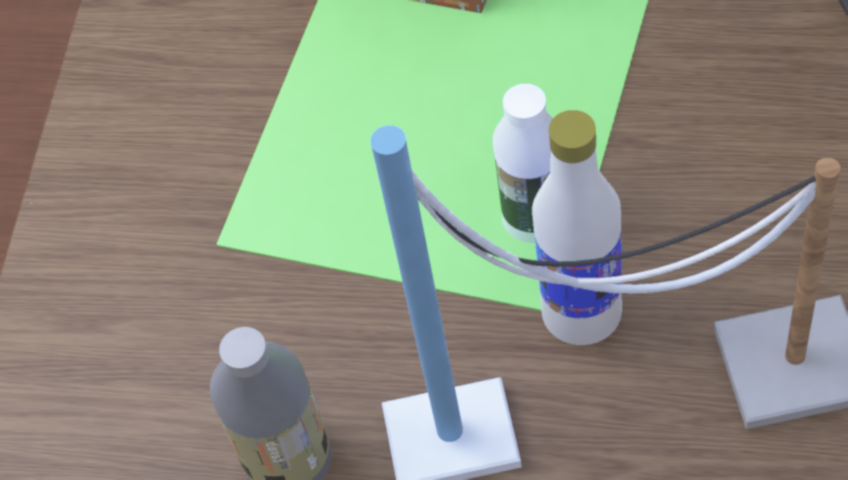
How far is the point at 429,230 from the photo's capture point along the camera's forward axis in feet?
4.240

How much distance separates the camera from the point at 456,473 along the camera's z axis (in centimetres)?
116.7

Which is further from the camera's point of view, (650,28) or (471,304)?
(650,28)

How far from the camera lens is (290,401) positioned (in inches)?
42.89

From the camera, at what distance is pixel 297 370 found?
1100mm

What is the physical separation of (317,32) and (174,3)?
0.137m

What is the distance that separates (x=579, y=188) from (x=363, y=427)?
26.2 cm

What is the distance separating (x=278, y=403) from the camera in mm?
1084

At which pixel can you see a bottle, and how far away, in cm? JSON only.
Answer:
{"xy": [269, 409], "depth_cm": 108.3}

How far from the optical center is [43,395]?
125.2 cm

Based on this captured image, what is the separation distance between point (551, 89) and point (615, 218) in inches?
10.48

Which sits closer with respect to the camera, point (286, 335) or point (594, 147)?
point (594, 147)

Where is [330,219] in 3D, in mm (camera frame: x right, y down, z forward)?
(-74, -16, 1308)

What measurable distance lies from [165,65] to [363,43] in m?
0.172

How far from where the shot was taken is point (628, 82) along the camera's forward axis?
1352mm

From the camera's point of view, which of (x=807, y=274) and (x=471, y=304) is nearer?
(x=807, y=274)

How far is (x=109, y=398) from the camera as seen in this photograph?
4.084 feet

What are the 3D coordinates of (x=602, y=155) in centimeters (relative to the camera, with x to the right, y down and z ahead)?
(14.2, -6.7, 131.3)
